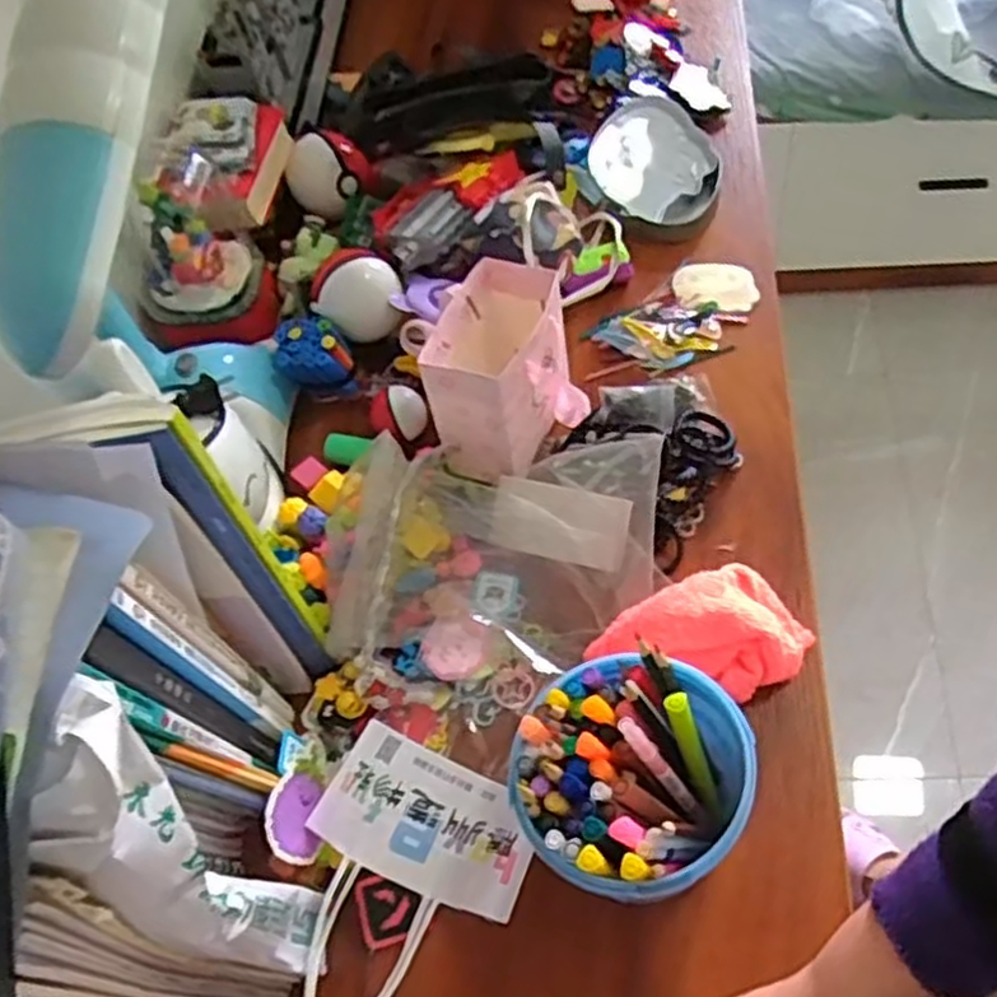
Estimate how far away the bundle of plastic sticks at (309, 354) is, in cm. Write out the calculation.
Endpoints: (273, 354), (352, 354)
True span ≈ 6.6 cm
Apparent span = 352 − 273 = 79 px
Focal length ≈ 890 px
Distance = focal length × true span / apparent span = 890 × 6.6 / 79 = 74.4 cm
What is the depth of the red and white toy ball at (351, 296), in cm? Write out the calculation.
Endpoints: (356, 248), (356, 344)
True span ≈ 8.2 cm
Apparent span = 344 − 248 = 96 px
Distance = focal length × true span / apparent span = 890 × 8.2 / 96 = 76.0 cm
